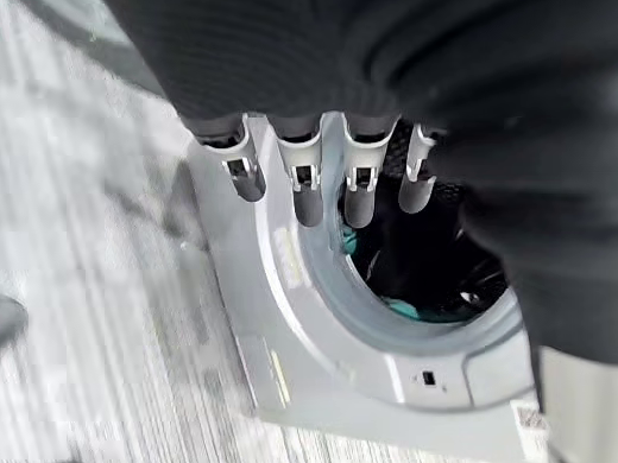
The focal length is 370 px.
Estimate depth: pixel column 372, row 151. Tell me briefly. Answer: That's 0.132 m.
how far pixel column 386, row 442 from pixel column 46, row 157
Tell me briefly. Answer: About 0.595 m.
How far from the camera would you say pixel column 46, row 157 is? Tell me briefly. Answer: I'd say 0.566 m.
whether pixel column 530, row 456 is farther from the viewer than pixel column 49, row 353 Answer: No
